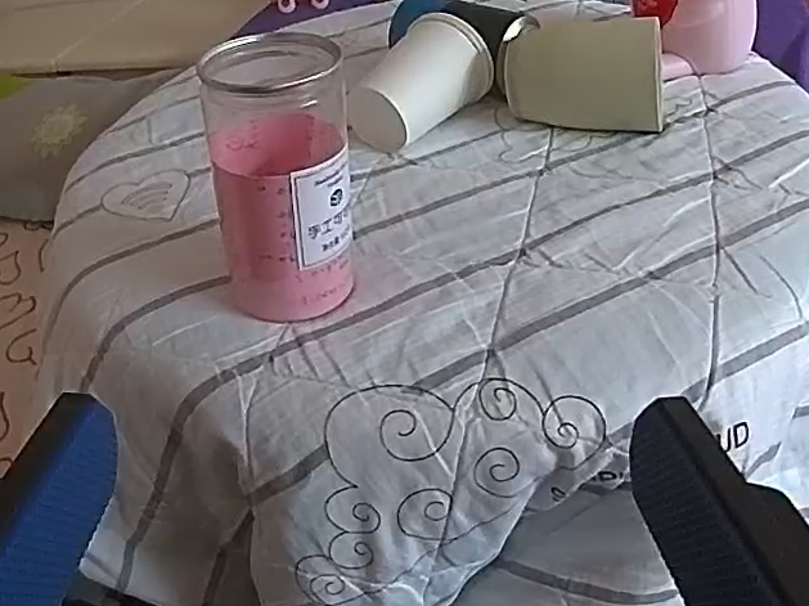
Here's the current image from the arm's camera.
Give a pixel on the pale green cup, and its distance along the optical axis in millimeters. (587,77), 497 millimetres
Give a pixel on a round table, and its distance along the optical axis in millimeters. (512,297), 386 millimetres
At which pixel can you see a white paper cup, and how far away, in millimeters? (425,77), 526 millimetres
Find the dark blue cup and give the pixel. (448,13)
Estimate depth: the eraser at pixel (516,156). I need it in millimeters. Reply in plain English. This photo doesn't show any eraser.
